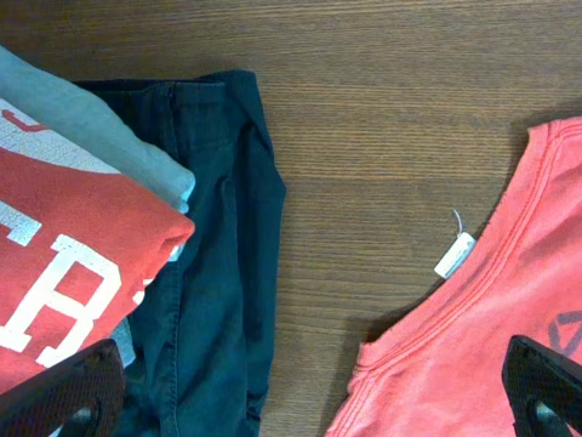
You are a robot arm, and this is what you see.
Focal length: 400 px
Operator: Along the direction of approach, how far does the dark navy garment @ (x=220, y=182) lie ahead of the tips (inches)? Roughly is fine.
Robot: roughly 6 inches
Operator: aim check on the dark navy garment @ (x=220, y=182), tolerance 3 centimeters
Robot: no
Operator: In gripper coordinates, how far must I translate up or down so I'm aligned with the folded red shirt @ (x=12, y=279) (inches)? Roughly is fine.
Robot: down 1 inch
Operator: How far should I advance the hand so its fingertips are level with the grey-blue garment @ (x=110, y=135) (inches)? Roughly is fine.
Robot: roughly 5 inches
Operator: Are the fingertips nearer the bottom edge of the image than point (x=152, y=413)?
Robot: no
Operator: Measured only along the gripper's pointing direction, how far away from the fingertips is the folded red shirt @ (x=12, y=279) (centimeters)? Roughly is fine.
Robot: roughly 6 centimeters
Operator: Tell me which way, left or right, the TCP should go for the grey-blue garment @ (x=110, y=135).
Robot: left
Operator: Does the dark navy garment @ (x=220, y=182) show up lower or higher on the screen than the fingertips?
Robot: higher
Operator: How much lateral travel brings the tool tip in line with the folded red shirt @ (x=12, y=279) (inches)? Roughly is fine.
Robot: left 5 inches
